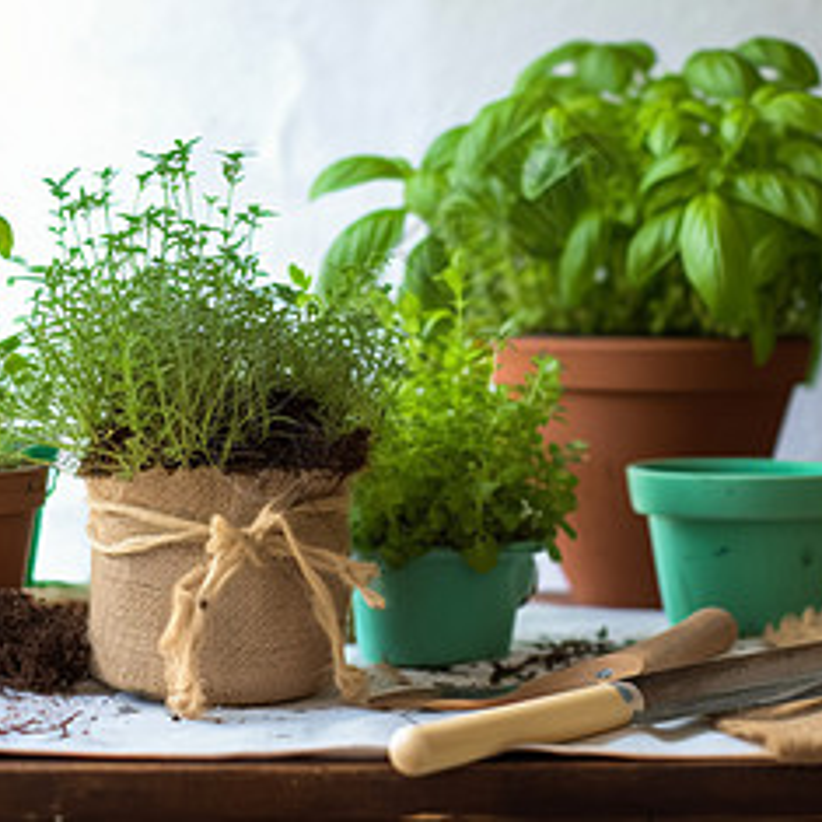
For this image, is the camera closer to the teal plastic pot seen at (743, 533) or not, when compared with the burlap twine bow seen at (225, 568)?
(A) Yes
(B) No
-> B
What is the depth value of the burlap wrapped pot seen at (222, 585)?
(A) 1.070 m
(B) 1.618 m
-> A
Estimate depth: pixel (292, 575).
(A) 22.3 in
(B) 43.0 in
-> B
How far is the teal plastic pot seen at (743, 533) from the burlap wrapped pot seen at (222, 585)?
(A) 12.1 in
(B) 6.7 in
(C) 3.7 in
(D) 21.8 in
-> A
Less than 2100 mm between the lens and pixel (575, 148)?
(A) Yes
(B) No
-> A
